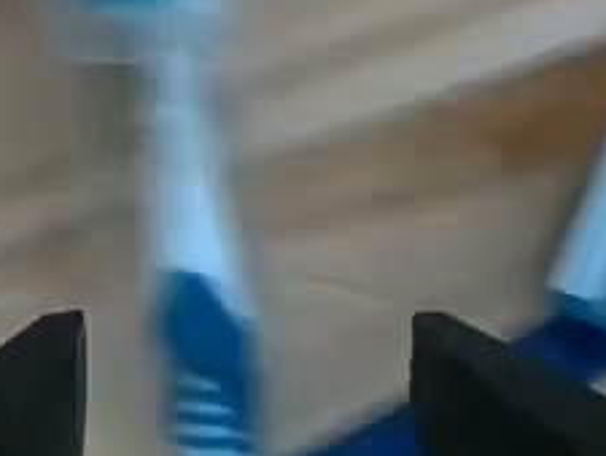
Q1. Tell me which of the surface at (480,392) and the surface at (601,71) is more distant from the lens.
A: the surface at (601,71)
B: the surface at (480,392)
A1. A

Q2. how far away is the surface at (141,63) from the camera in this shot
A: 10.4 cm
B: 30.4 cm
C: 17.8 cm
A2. A

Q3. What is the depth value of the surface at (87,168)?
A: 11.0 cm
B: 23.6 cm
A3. A

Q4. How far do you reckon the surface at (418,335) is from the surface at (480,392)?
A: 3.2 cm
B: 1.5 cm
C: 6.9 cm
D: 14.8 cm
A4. B

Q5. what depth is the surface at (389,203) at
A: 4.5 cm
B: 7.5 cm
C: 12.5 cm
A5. C

